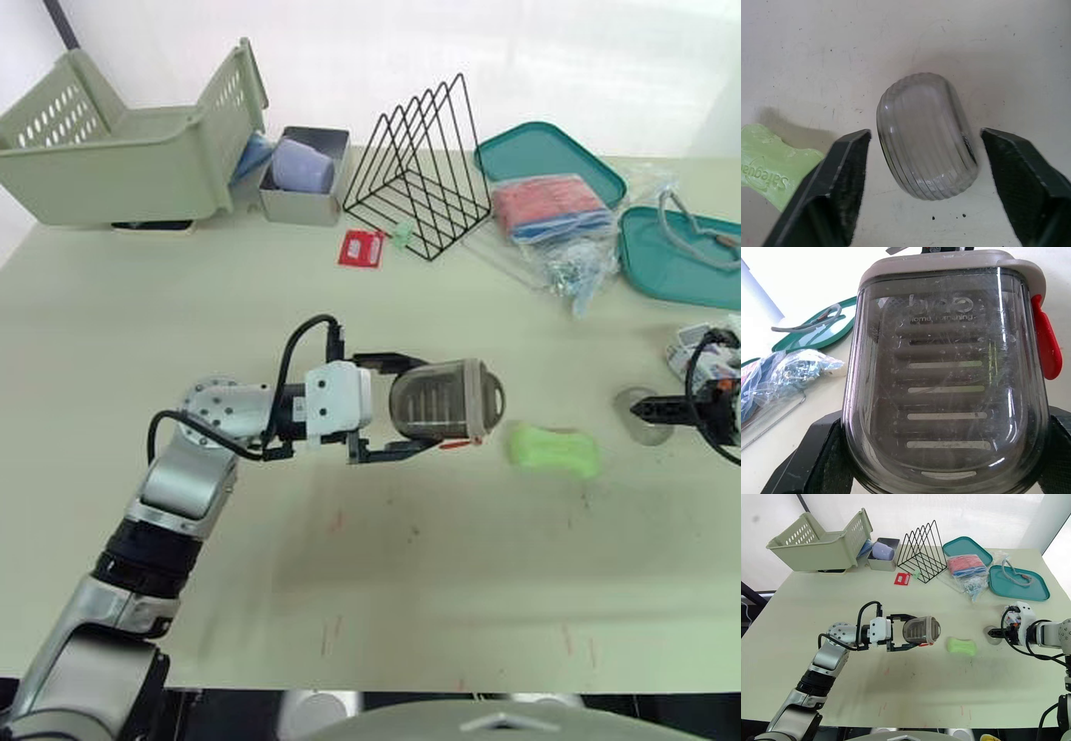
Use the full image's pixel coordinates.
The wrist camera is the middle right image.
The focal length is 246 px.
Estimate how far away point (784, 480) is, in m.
0.058
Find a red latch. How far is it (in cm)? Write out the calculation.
Pixel: (1044, 336)
Opposite edges: (1039, 294), (1054, 378)
Size in the image = sqrt((1054 - 1039)^2 + (378 - 294)^2) = 85 px
Actual size: about 3.3 cm
Distance = focal length * actual size / size in the image = 246 * 3.3 / 85 = 9.6 cm
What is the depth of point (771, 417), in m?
0.294
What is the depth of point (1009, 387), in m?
0.073
